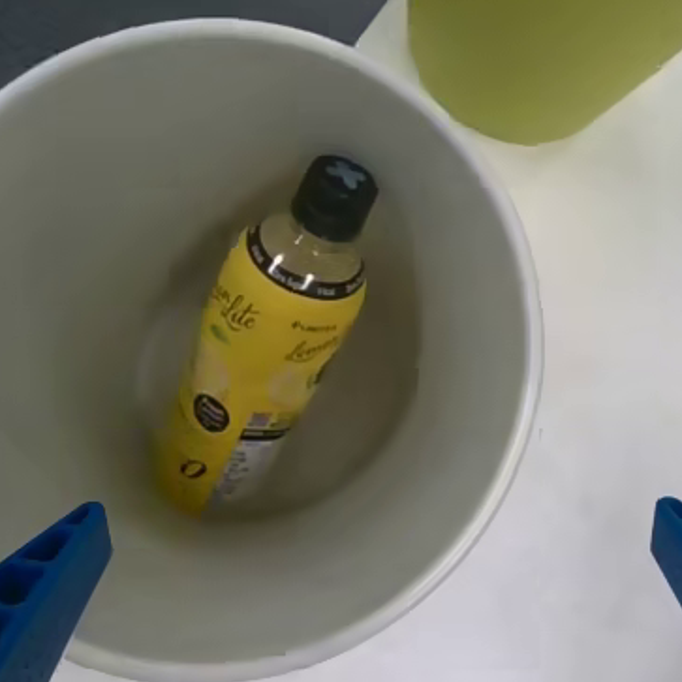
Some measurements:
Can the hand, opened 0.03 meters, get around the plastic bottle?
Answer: Nope
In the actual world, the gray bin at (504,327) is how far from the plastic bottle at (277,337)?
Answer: Best guess: 0.106 meters.
